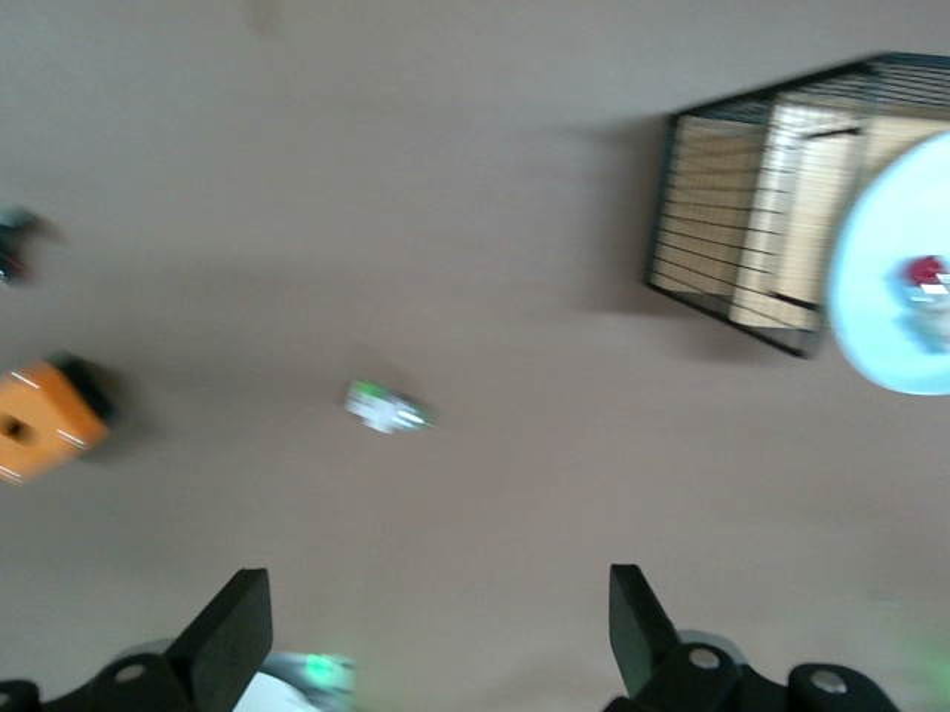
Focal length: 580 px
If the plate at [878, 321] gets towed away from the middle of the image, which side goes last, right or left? left
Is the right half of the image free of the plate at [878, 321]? no
